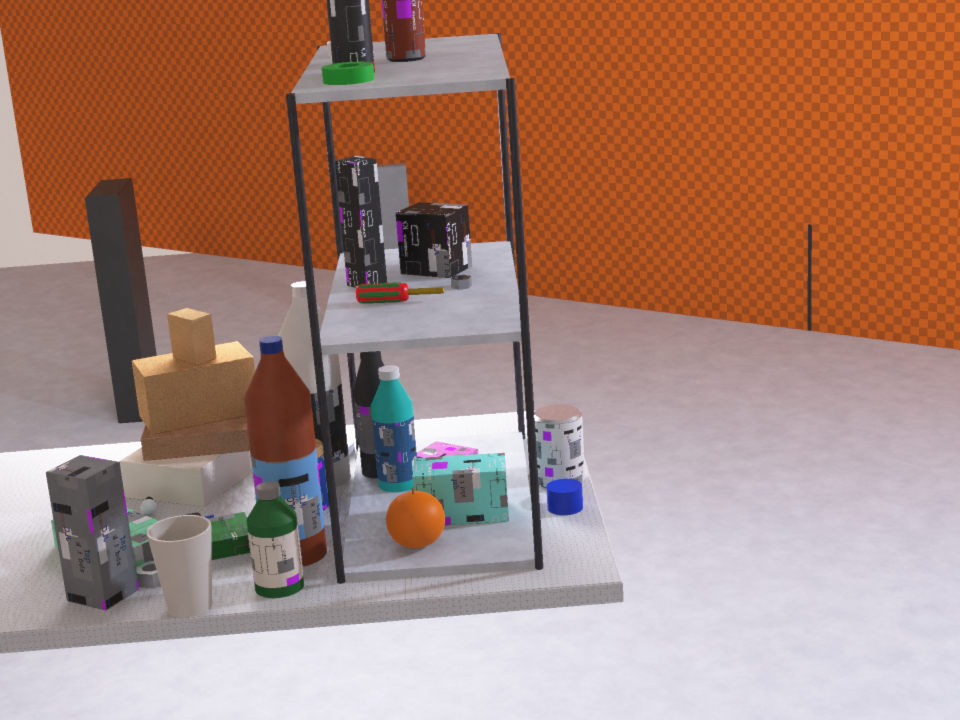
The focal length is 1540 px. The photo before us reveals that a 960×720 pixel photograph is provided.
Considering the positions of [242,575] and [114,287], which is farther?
[114,287]

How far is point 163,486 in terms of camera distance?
2.32 meters

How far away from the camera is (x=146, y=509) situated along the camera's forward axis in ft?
7.46

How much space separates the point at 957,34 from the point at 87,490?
334.2cm

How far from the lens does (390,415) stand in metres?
2.24

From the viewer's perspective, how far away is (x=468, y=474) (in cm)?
212.8

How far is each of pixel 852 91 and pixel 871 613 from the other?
6.686 ft

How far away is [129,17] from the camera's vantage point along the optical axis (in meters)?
6.41

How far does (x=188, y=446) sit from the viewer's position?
232.9 centimetres

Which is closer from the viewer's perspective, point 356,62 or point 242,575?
point 356,62

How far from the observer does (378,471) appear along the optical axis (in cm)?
228.2

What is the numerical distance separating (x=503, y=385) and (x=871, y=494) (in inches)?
51.91

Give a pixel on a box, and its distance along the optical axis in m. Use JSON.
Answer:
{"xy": [92, 531], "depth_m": 1.965}

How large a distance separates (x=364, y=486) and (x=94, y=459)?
17.66 inches

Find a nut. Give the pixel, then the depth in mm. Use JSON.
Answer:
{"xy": [461, 282], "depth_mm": 2131}

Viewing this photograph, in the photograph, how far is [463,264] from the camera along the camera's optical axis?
7.295ft

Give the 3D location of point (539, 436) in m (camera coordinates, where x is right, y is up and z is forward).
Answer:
(0.087, -0.112, 2.257)

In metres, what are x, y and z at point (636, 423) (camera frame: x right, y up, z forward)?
(0.440, -0.179, 4.345)

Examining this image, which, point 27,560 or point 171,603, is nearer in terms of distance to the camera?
point 171,603
